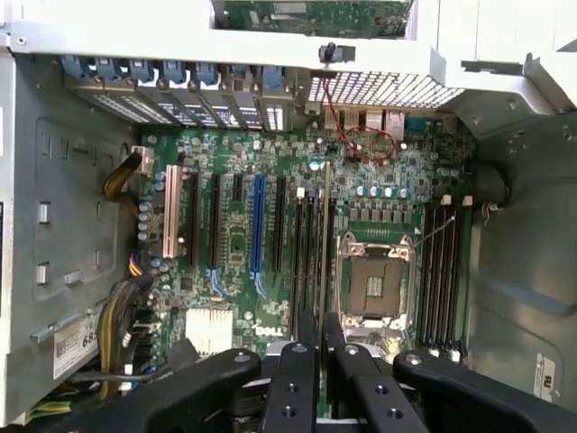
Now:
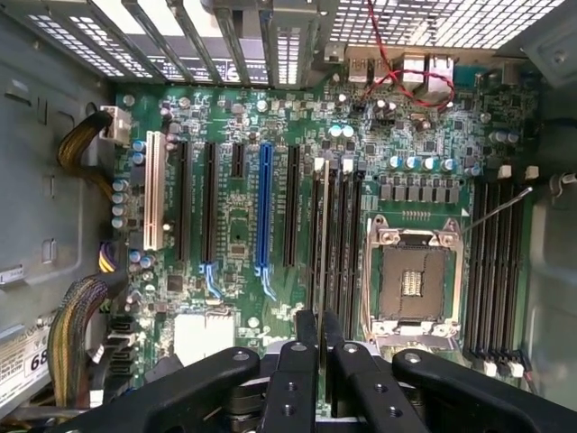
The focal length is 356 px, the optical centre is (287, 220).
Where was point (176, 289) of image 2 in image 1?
[187, 288]
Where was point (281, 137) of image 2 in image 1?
[272, 169]
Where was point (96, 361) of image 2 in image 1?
[124, 345]
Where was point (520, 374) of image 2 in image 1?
[457, 359]
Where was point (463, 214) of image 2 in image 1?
[416, 232]
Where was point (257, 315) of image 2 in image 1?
[251, 309]
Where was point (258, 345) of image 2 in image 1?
[252, 334]
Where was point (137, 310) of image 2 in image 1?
[156, 305]
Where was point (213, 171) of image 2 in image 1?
[218, 196]
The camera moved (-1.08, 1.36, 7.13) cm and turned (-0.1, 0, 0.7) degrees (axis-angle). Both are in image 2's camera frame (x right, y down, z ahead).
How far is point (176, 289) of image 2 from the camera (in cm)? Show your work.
In image 1: (187, 288)
Lens distortion: small
With the camera's turn undone = (187, 288) rotated by (0.1, 0, -0.7) degrees = (188, 289)
Shift in x = 188 - 176 = 12 px
Pixels from centre = 188 - 287 = -99 px
Depth = (focal length · move right - pixels from centre · move ahead) / shift = (356 · (-1.08) - (-99) · 7.13) / 12 = (-384.48 - (-705.87)) / 12 = 321.39 / 12 = 26.8 cm
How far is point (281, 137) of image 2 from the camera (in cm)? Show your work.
In image 1: (272, 169)
Lens distortion: small
With the camera's turn undone = (272, 169) rotated by (0.1, 0, -0.7) degrees = (271, 169)
Shift in y = 169 - 137 = 32 px
Pixels from centre = 169 - 220 = -51 px
Depth = (focal length · move down - pixels from centre · move ahead) / shift = (356 · 1.36 - (-51) · 7.13) / 32 = (484.16 - (-363.63)) / 32 = 847.79 / 32 = 26.5 cm
